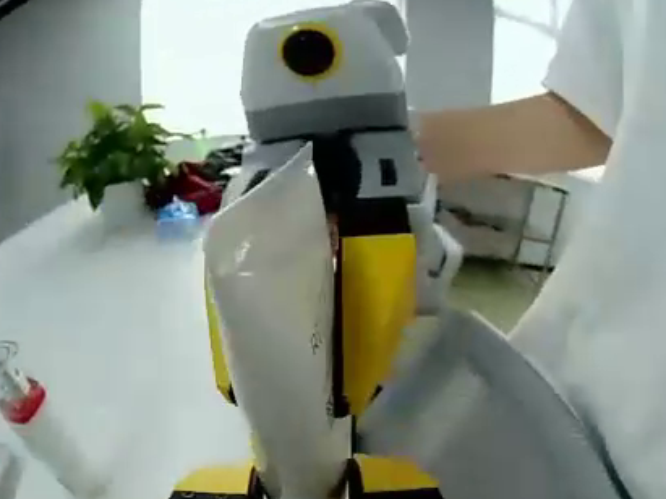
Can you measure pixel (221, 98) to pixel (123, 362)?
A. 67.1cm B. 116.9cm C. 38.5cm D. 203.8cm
D
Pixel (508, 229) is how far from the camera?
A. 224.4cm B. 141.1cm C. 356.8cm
A
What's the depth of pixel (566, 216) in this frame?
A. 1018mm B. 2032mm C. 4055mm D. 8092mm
B
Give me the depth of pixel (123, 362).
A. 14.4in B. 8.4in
A
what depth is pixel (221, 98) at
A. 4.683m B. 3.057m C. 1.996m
C
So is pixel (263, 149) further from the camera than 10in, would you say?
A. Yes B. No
B
